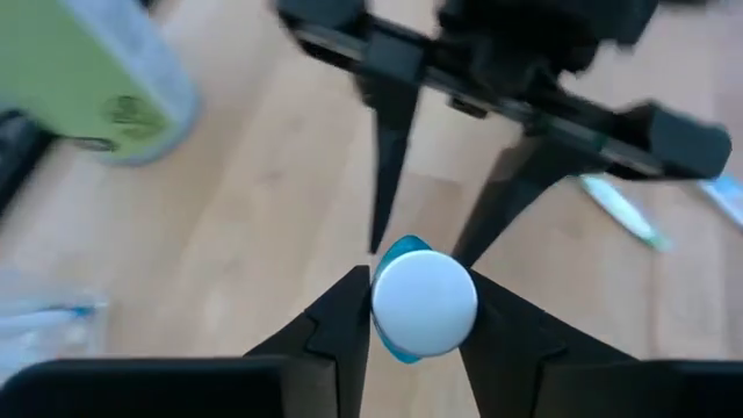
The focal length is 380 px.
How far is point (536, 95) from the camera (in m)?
0.148
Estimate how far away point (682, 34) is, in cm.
33.7
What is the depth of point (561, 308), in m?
0.254
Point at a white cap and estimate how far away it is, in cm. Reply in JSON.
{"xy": [424, 295], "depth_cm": 8.4}
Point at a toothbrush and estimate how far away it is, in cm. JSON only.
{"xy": [599, 189], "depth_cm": 27.7}
